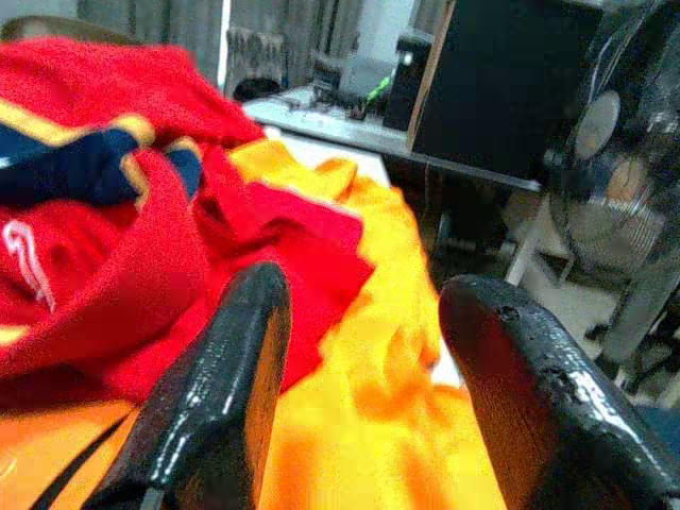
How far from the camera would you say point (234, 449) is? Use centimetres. 5.9 centimetres
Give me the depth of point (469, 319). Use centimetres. 8.8 centimetres
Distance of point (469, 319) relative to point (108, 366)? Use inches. 6.0 inches
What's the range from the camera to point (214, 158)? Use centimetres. 41.8 centimetres
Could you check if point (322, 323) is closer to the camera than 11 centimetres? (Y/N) N
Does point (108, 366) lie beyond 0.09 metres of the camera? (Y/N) Y
